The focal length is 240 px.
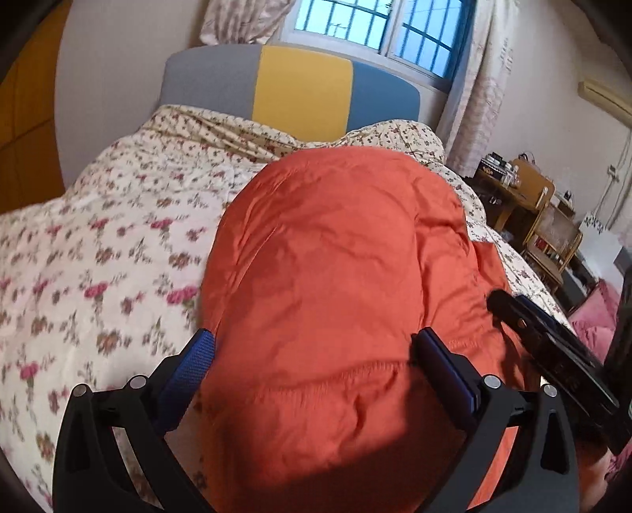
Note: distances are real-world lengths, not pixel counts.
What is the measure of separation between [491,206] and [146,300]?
185.4 centimetres

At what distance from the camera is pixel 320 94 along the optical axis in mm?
779

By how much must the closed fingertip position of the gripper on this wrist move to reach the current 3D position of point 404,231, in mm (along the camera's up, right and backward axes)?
(54, 52, -6)

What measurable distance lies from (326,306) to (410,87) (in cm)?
125.5

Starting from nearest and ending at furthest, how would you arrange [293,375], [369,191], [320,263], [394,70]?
[293,375], [320,263], [369,191], [394,70]

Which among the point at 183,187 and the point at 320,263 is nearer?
the point at 320,263

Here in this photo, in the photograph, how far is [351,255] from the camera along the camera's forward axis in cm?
11.9

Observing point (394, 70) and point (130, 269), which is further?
point (394, 70)

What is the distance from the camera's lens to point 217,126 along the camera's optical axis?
708 millimetres

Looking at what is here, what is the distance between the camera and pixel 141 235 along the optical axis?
24.7 centimetres

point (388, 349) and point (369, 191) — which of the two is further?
point (369, 191)

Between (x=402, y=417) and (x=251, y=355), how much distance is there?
6.8 centimetres

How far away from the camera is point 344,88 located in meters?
0.793

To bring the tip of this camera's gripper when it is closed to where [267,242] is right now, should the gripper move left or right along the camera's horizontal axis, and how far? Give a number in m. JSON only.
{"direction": "left", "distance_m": 0.025}

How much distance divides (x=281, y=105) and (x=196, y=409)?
932 mm

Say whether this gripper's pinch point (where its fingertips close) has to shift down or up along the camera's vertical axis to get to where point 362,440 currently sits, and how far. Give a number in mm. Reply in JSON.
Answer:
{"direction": "down", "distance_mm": 32}

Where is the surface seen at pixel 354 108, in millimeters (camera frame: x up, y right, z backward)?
(639, 160, -845)

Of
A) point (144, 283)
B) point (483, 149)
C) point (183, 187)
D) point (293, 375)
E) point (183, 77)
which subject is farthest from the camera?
point (483, 149)

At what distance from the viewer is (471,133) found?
3.408 feet

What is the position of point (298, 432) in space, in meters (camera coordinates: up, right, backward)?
(-0.061, -0.006, -0.073)

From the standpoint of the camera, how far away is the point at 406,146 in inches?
36.94

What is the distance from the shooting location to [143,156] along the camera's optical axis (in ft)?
1.594

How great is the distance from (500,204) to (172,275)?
1.797 metres

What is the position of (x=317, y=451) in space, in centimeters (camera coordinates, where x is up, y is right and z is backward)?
(-6.8, 0.1, -7.0)

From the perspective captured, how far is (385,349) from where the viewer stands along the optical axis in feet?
0.322

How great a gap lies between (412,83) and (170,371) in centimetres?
156.4

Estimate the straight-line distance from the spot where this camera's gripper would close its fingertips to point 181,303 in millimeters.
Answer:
141
